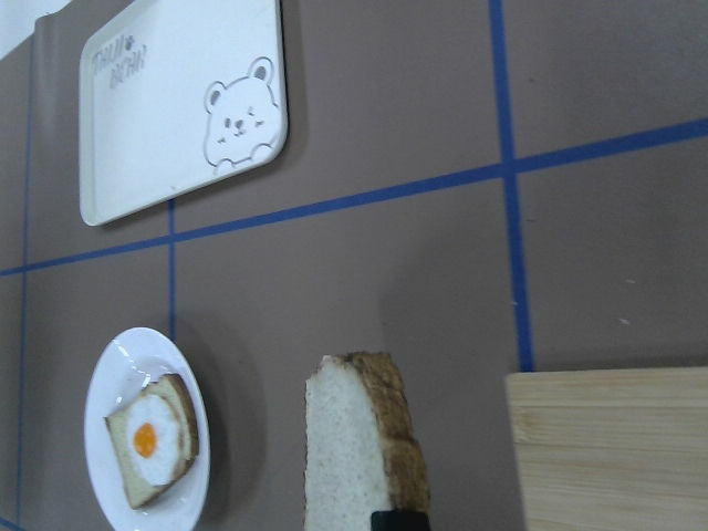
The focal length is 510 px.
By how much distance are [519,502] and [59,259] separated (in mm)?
693

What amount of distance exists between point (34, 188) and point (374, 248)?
25.92 inches

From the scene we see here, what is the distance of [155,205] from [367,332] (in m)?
0.336

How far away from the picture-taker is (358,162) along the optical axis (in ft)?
1.437

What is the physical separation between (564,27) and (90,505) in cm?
72.7

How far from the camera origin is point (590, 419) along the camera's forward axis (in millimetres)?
301

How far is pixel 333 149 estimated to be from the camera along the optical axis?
455 millimetres

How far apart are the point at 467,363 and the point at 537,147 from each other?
6.23 inches

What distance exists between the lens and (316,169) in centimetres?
46.5

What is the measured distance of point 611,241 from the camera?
0.318m

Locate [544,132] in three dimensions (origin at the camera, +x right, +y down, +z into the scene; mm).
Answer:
(130, -90, 348)

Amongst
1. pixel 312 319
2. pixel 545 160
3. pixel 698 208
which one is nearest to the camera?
pixel 698 208

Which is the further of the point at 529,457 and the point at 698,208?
the point at 529,457

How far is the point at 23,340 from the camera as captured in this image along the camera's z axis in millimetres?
787

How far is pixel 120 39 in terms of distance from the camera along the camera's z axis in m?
0.679

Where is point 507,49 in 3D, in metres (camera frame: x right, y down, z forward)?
(0.111, -0.155, 0.369)

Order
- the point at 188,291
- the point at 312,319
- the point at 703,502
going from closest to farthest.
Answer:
the point at 703,502, the point at 312,319, the point at 188,291

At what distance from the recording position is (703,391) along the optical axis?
0.886 ft

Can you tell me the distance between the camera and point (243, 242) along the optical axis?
0.513 meters

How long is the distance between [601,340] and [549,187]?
0.344 feet

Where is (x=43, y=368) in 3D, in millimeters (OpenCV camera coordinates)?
(-452, 153, 740)

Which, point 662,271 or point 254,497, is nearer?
point 662,271

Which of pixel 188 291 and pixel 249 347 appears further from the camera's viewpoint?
pixel 188 291
